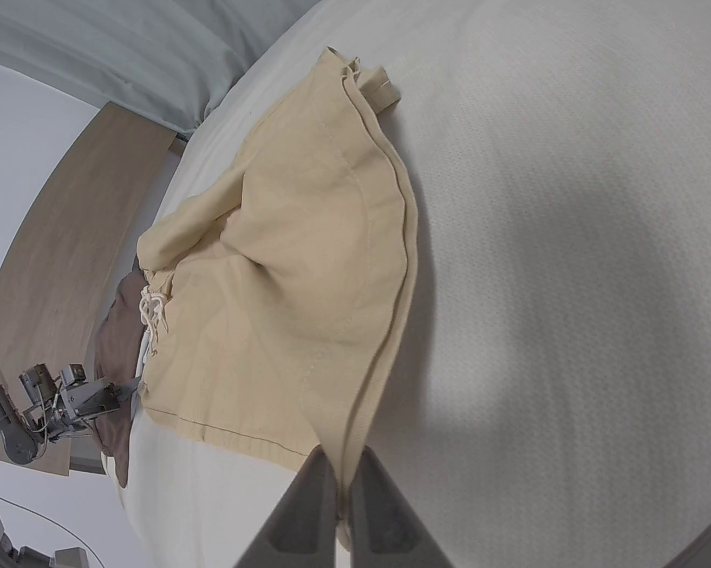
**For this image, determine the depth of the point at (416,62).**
Roughly 17.1 centimeters

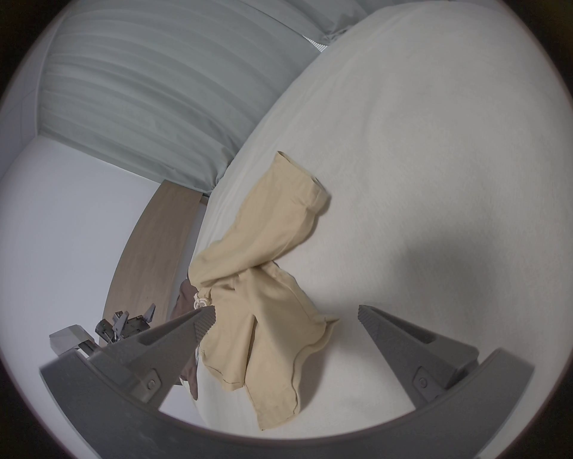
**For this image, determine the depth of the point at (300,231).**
Roughly 16.2 centimeters

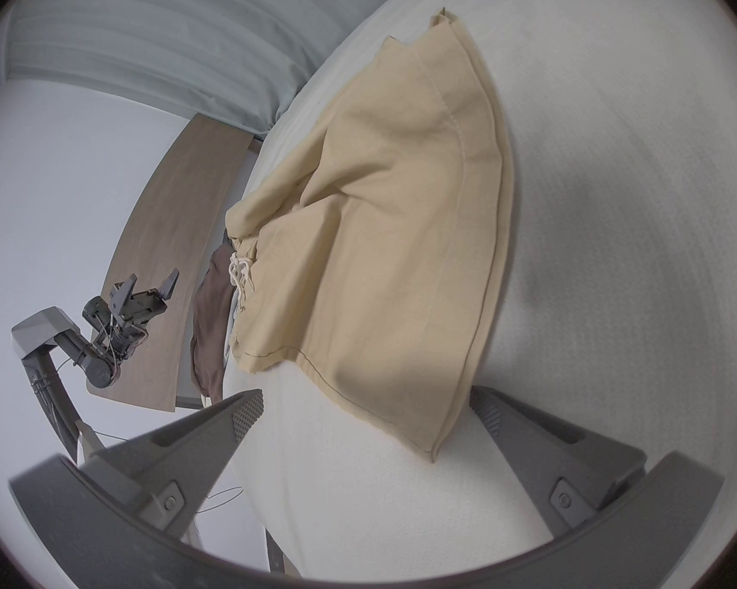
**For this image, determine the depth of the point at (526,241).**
Roughly 7.1 centimeters

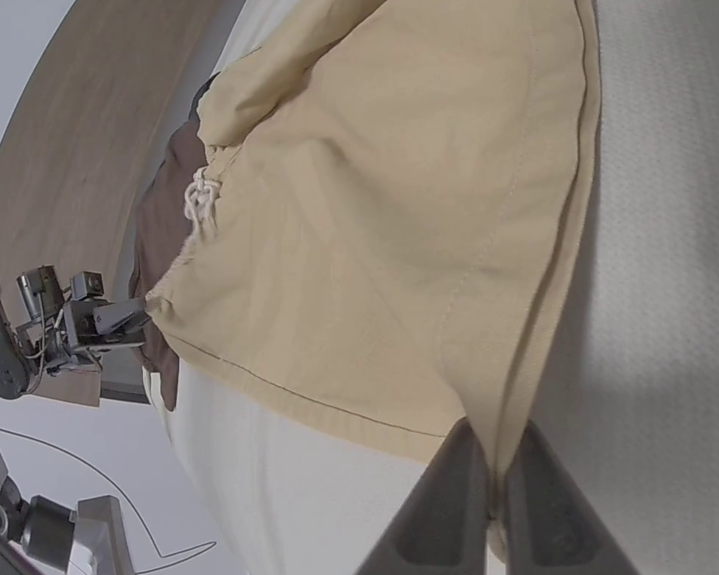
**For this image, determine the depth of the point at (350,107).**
Roughly 18.0 centimeters

